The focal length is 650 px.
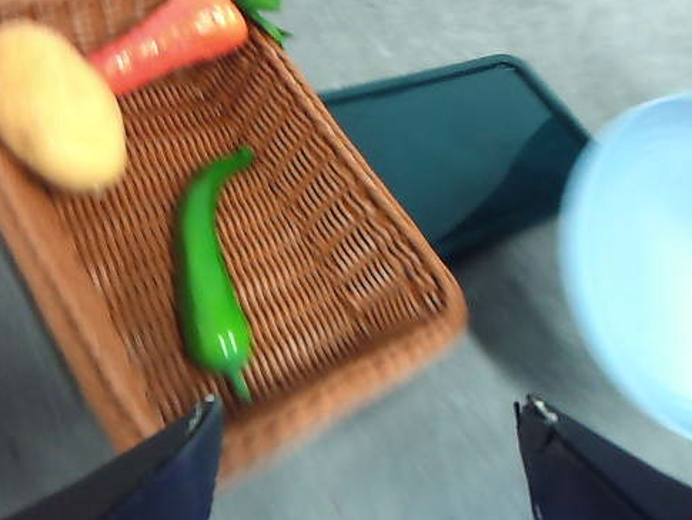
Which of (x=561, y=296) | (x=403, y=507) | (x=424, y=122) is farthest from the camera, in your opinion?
(x=424, y=122)

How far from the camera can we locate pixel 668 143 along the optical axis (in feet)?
1.254

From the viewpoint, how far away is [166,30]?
0.400 m

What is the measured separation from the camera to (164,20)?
402mm

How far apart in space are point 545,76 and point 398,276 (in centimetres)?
34.9

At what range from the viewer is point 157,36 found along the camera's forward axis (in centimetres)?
39.9

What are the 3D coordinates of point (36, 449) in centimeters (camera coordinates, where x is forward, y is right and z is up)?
(30.9, -14.5, -8.9)

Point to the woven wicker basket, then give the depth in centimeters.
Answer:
[364, 252], 38.9 centimeters

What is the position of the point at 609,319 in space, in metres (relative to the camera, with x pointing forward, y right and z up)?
(0.352, 0.146, -0.033)

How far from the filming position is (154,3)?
42.1cm

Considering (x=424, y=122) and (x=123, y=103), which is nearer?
(x=123, y=103)

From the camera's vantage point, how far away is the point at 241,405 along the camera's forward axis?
1.106 feet

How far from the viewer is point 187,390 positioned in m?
0.335

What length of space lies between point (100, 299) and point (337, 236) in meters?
0.138

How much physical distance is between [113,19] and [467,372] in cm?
30.9

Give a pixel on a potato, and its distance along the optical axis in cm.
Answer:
(46, 103), 33.1 cm

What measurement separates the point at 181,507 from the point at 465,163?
1.442 ft

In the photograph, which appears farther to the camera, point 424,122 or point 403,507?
point 424,122

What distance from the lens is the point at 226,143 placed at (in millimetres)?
435
